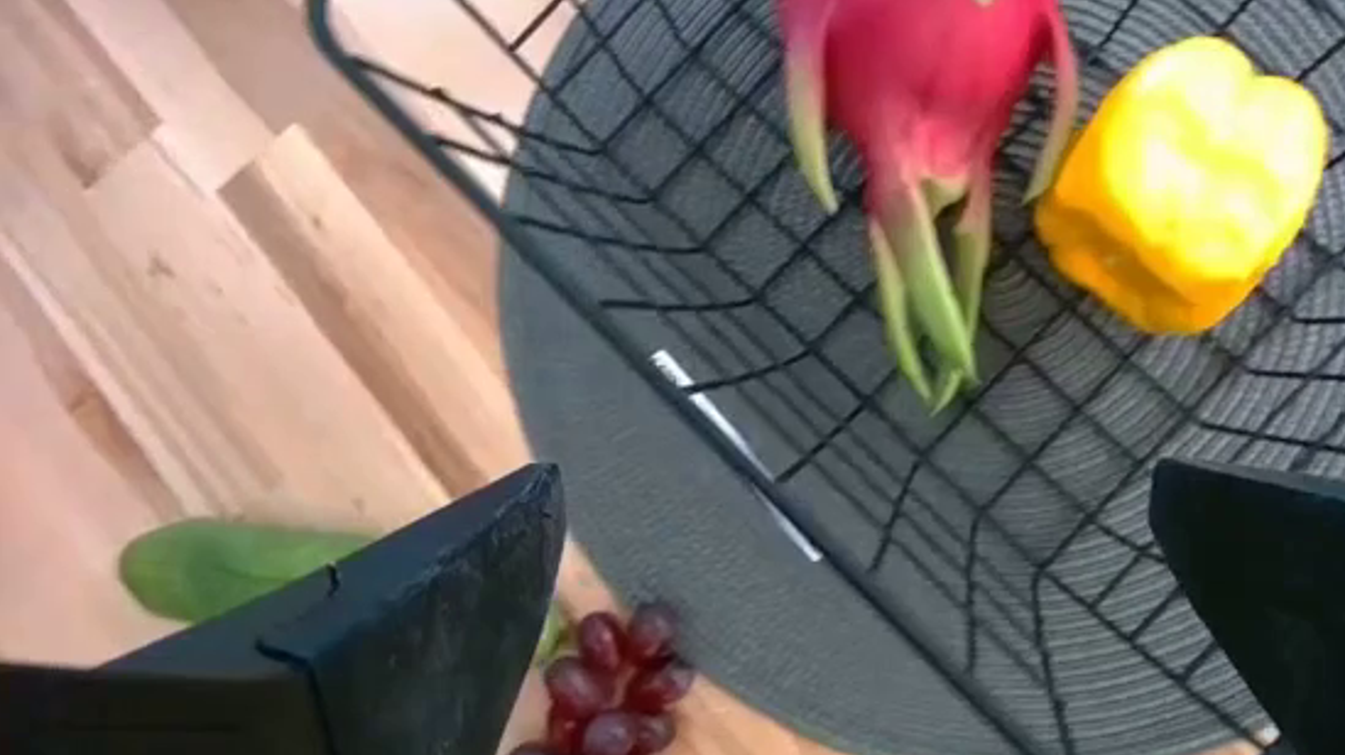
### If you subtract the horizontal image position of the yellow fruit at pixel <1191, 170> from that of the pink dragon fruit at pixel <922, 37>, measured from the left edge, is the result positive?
No.

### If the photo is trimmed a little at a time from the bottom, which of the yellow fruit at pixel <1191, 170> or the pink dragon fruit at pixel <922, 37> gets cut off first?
The yellow fruit.

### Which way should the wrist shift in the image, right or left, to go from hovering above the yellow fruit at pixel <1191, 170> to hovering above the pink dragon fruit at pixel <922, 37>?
Left.

